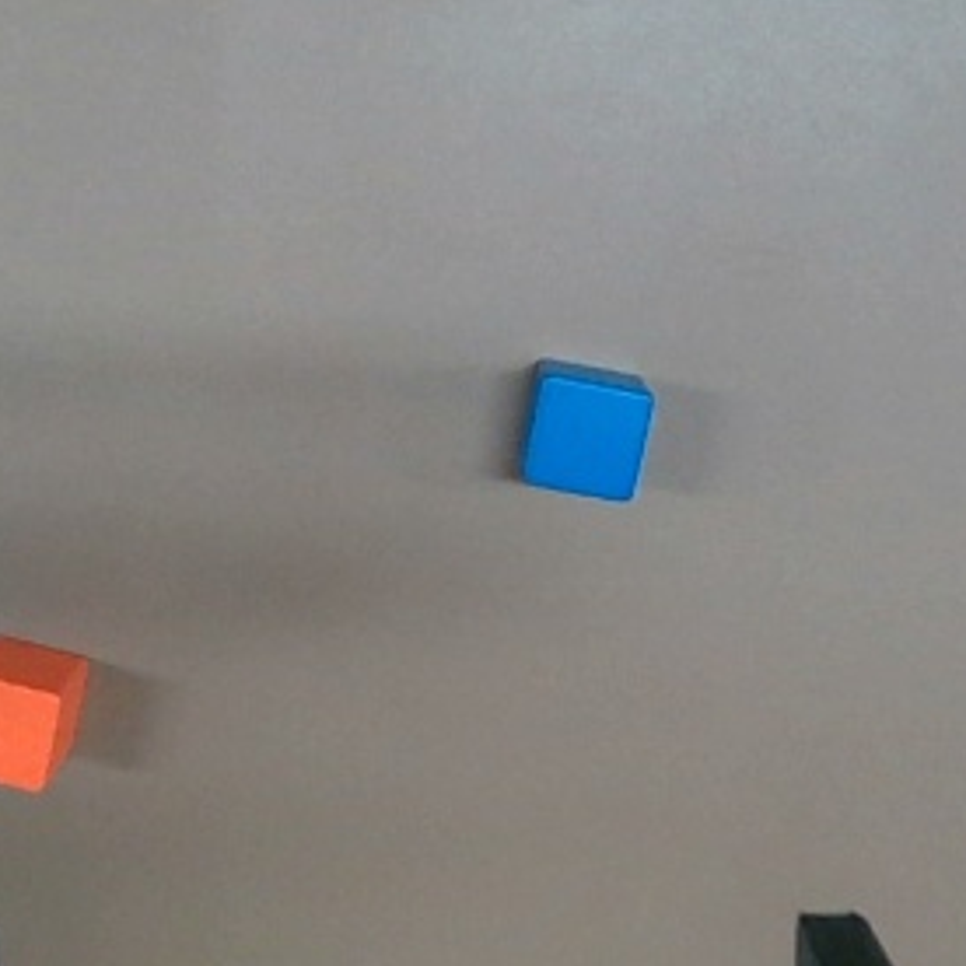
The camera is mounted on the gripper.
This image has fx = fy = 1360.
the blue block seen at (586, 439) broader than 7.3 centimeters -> no
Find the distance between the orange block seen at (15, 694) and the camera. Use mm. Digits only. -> 613
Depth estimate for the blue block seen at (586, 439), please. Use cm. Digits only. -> 59.0
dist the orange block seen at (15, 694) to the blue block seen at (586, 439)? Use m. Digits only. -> 0.283
